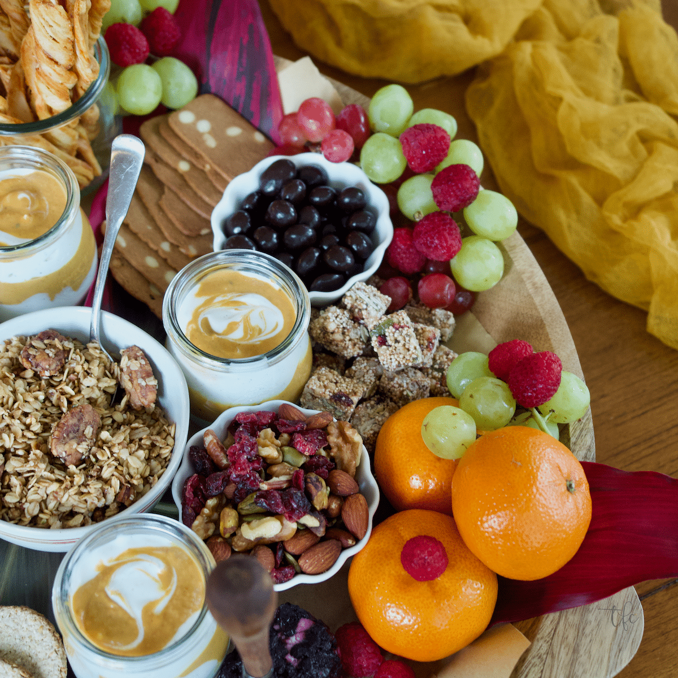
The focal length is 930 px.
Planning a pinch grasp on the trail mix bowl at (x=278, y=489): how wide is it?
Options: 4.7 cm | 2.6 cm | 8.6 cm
8.6 cm
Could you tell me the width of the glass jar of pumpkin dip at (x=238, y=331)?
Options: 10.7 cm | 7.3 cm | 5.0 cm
7.3 cm
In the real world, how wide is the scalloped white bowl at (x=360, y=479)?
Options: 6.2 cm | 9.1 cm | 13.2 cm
9.1 cm
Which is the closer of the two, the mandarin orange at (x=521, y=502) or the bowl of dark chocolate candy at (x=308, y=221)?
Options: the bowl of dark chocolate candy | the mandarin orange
the mandarin orange
